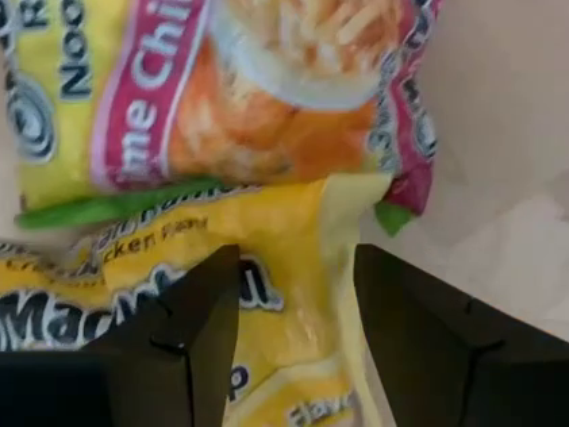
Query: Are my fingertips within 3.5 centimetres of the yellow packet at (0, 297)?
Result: No
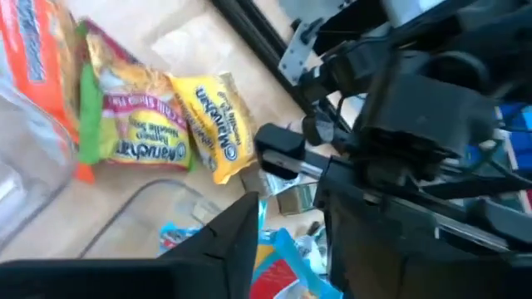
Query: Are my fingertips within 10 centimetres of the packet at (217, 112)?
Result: No
